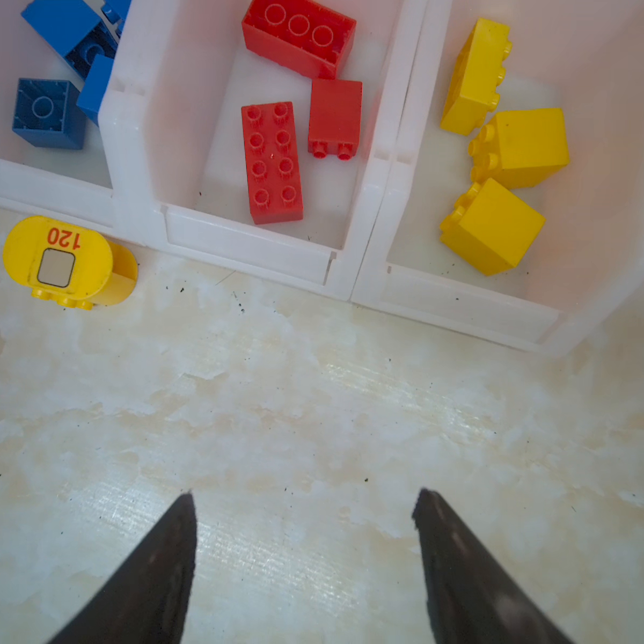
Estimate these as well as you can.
Q: Should a planner that only sees the left half of the picture be able to grasp the blue lego at <49, 122>?
A: Yes.
Q: If someone said the blue lego at <49, 122> is to the right of the small red lego at <267, 122> in this photo, would they be wrong?
A: Yes.
Q: Suppose the wrist-camera picture is spun 180 degrees. Of the small red lego at <267, 122> or the binned yellow brick at <492, 226>, which ends up closer to the image's top?
A: The binned yellow brick.
